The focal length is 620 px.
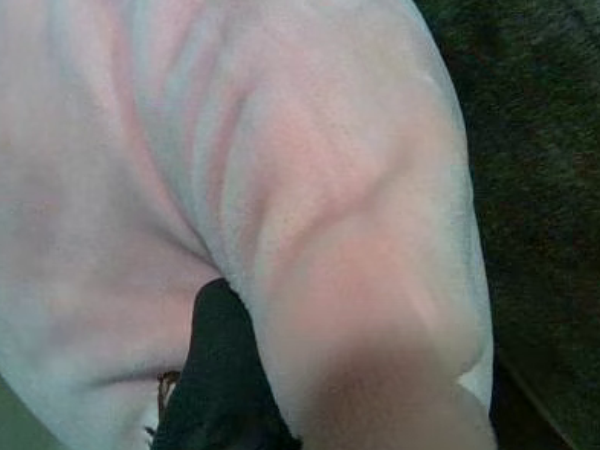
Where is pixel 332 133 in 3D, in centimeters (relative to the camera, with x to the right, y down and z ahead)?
(0.4, -1.0, 7.0)

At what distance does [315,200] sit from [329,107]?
0.041 feet

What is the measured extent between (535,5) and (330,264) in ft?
0.291

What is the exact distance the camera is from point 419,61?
0.293 ft

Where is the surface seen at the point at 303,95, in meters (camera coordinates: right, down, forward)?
(0.000, -0.015, 0.074)

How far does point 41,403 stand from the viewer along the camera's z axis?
0.130 m

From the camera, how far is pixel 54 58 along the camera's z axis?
0.352 ft

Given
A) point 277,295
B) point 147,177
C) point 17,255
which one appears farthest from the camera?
point 17,255

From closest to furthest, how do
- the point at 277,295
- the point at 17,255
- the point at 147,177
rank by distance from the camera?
the point at 277,295 < the point at 147,177 < the point at 17,255

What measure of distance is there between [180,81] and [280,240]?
0.108ft

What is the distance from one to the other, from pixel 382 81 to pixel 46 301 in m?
0.083

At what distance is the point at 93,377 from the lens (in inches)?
4.64

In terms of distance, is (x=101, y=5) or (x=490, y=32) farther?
(x=490, y=32)

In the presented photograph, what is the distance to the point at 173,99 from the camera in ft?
0.289

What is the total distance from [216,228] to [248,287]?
0.013 meters

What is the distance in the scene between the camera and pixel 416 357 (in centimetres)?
5.9

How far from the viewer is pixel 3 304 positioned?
0.130 m

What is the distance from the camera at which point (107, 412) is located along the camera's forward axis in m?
0.117

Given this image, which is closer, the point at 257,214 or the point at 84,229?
the point at 257,214

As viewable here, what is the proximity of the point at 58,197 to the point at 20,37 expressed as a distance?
0.031 m

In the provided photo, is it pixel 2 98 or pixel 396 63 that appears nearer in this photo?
pixel 396 63

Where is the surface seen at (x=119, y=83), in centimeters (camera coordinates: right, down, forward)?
(-2.9, -2.3, 9.8)

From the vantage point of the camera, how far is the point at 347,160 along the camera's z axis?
0.068 m
